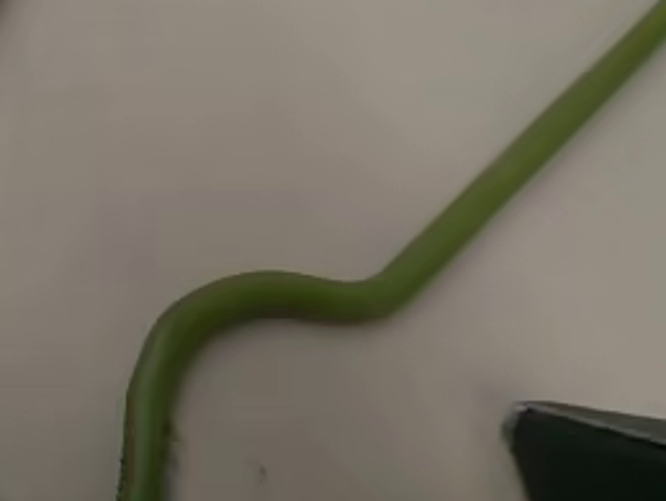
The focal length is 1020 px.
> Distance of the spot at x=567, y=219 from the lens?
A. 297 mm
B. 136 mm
B. 136 mm
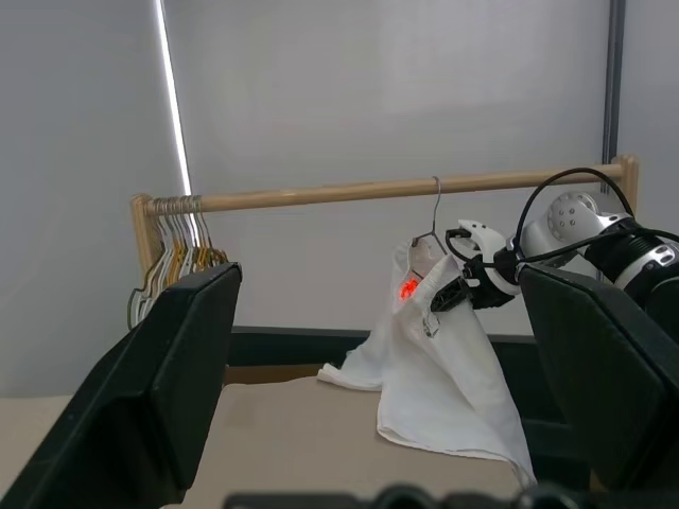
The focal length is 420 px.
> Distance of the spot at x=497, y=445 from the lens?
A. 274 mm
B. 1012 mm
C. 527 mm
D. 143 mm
C. 527 mm
